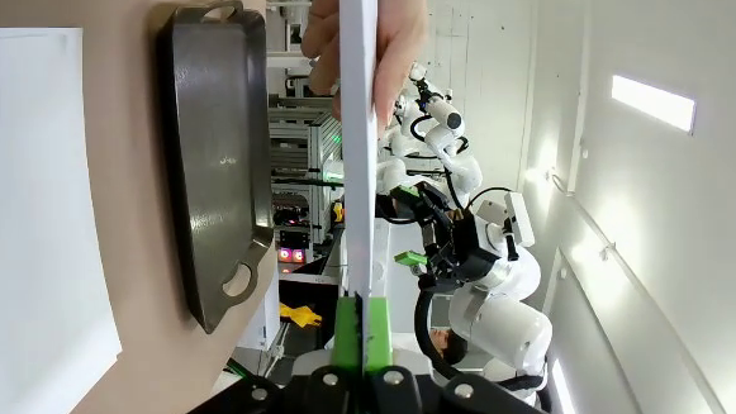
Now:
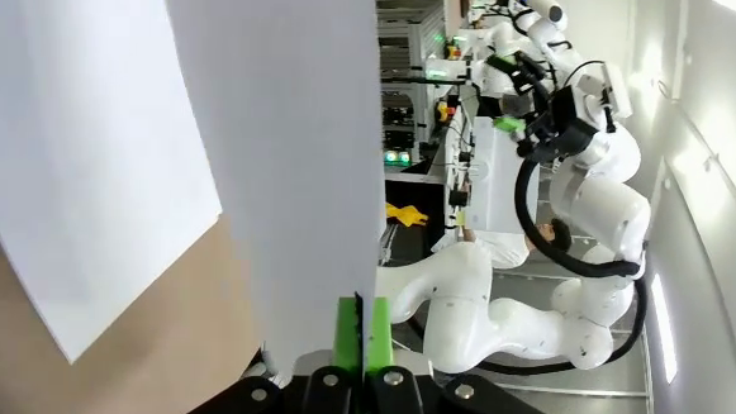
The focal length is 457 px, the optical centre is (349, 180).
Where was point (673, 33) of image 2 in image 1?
[570, 128]
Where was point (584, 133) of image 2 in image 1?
[485, 260]
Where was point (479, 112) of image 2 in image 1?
[375, 215]
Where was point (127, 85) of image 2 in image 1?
[27, 227]
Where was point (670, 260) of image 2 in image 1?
[570, 345]
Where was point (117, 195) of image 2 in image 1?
[18, 343]
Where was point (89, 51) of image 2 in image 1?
out of view
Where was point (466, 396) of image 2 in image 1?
on the gripper
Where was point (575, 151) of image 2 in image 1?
[476, 277]
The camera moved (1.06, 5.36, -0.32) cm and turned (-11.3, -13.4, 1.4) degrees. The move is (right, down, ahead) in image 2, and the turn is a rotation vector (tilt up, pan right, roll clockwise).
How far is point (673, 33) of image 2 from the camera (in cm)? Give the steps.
In image 1: (570, 128)
Lens distortion: too large to triangulate
Depth ≈ 335.7 cm
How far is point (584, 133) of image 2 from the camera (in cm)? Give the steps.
In image 1: (485, 260)
Lens distortion: too large to triangulate
Depth ≈ 56.6 cm
